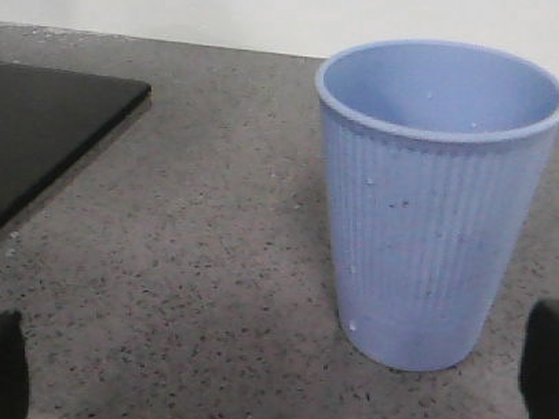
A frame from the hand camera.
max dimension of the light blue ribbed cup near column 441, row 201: 0.119m
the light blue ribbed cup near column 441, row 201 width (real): 0.067m
